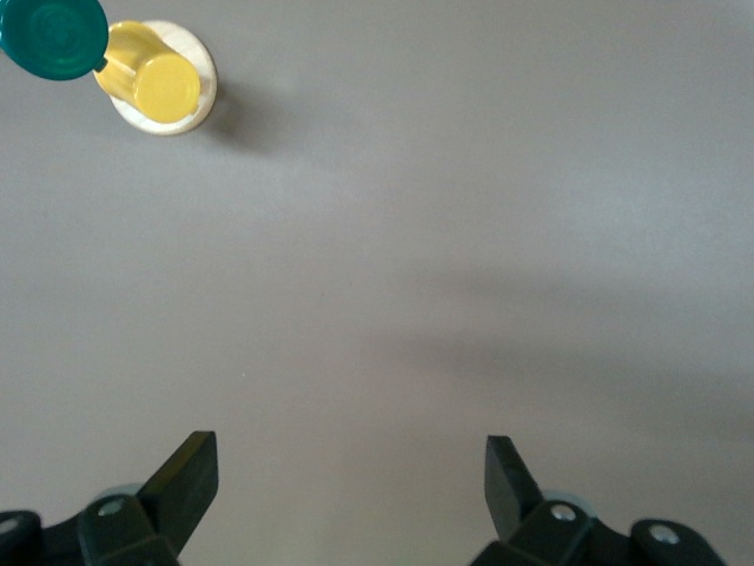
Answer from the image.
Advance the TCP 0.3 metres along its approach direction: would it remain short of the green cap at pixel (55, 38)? Nope
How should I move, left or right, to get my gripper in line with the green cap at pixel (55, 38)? left
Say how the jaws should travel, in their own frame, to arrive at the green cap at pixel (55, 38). 0.202 metres to the left, 0.213 metres up, 0.151 metres forward
